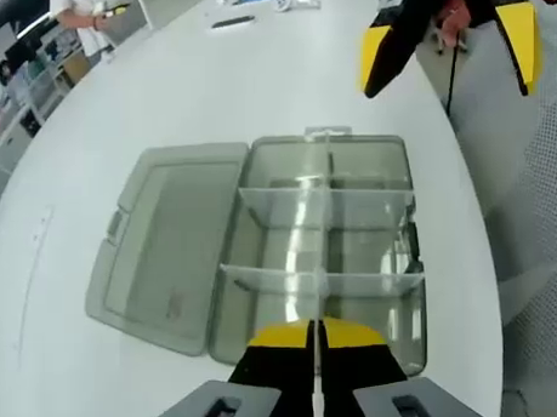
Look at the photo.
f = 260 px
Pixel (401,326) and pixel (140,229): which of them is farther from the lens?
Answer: pixel (140,229)
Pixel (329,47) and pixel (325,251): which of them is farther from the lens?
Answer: pixel (329,47)
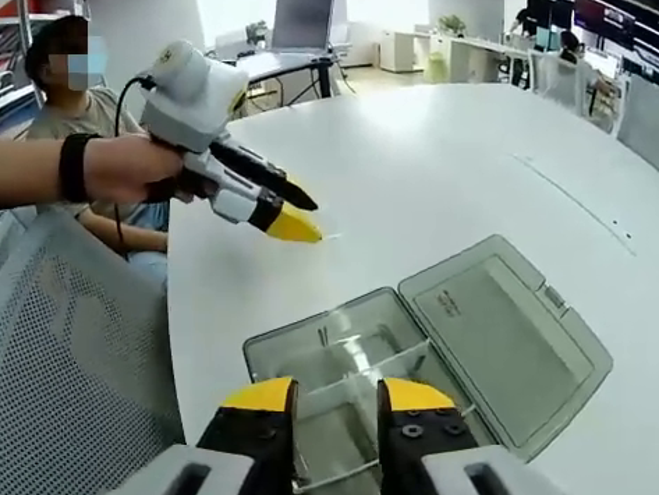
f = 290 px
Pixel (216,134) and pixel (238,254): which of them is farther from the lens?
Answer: pixel (238,254)
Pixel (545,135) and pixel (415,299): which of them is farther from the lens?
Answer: pixel (545,135)
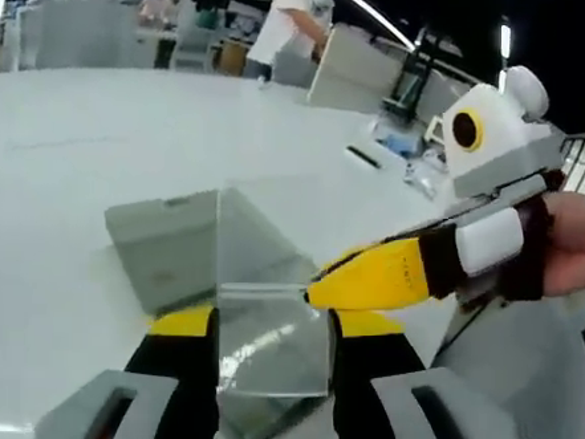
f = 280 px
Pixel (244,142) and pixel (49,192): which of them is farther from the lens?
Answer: pixel (244,142)
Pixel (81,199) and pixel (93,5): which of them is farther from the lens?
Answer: pixel (93,5)
